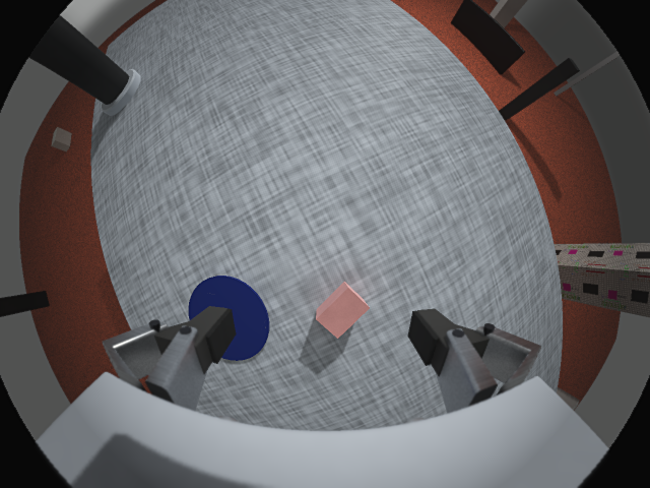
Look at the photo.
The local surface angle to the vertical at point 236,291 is 90°.
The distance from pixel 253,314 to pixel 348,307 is 9 cm.
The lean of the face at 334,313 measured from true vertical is 90°.
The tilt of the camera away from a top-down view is 1°.
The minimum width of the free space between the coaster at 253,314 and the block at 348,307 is 5 cm.
